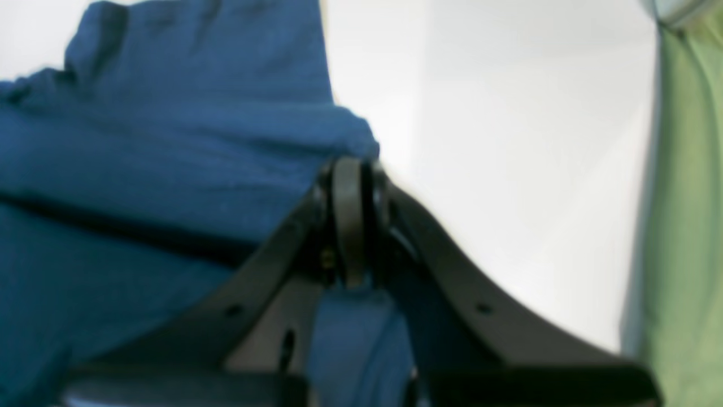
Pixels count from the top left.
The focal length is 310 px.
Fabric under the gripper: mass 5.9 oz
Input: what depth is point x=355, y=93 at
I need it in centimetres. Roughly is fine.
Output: 21cm.
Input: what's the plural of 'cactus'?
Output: Cacti or cactuses
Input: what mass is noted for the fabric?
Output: The fabric's noted mass is 5.9 oz.
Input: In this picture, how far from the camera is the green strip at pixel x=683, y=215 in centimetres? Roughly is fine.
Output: 21cm.
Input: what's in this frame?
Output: A close-up wrist or gripper camera view of dark gripper fingers at a piece of blue fabric on a white surface, with green material along the right side.
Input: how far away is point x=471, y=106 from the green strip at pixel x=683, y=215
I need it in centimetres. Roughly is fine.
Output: 17cm.
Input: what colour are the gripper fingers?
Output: Black
